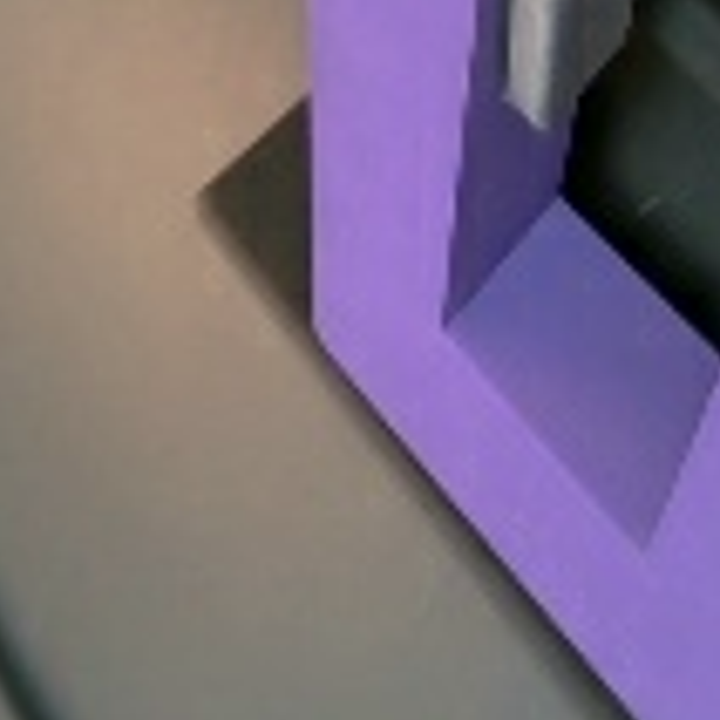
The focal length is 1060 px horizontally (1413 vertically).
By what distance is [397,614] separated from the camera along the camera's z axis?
251mm

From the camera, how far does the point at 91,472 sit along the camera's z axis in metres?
0.302

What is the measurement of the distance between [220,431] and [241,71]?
0.069 meters

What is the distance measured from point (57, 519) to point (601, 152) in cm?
18.2

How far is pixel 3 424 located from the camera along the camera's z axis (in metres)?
0.321

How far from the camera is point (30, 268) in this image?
30.8 centimetres

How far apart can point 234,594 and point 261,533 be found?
0.016 meters

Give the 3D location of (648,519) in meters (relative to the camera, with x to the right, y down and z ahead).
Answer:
(0.042, 0.017, 0.156)

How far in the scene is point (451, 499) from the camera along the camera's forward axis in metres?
0.195

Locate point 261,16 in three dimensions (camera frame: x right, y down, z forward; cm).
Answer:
(-2.4, -6.3, 25.4)

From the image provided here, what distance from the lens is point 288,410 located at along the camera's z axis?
26.2 centimetres

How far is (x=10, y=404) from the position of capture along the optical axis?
1.044 feet

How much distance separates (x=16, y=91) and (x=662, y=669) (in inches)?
8.72

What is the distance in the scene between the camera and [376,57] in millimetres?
145

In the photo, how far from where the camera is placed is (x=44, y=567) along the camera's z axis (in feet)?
1.039

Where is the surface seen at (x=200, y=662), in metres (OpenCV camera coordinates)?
(-0.041, 0.058, 0.287)
